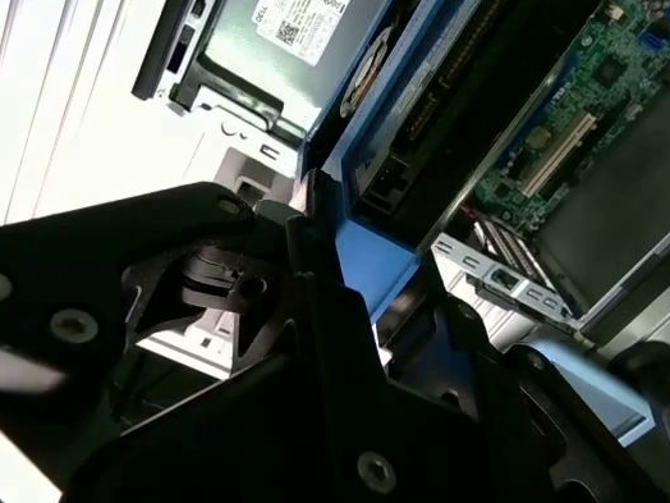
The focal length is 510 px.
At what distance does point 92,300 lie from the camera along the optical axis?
0.072 meters

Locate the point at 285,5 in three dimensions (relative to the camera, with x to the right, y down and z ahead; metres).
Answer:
(-0.026, -0.131, 0.270)

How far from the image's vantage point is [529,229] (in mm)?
495

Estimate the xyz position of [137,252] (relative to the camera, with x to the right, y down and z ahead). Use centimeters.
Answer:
(-3.4, 0.0, 8.5)

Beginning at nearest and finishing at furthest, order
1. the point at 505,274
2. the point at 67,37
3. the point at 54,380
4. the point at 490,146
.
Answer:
1. the point at 54,380
2. the point at 490,146
3. the point at 505,274
4. the point at 67,37

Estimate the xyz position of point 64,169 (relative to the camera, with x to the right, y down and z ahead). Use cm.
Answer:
(-26.1, -7.9, 48.1)

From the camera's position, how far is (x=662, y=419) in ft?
1.818

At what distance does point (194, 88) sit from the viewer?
0.920 ft

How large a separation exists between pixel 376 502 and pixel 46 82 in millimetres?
494

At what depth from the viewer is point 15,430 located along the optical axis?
0.062 metres

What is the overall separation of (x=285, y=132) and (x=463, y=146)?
188 millimetres

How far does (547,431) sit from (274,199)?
40.0 centimetres

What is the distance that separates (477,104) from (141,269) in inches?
3.50

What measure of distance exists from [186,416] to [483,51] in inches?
4.13

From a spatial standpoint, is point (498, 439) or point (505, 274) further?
point (505, 274)

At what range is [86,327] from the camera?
6.8 cm

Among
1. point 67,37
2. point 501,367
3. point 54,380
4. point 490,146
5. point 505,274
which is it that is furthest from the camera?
point 67,37

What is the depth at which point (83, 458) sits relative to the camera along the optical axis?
0.063m

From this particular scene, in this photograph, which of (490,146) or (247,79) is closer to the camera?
(490,146)

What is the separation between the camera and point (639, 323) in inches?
22.68

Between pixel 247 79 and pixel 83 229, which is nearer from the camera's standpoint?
pixel 83 229

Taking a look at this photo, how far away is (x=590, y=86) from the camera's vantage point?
0.430 m

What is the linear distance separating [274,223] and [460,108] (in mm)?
55
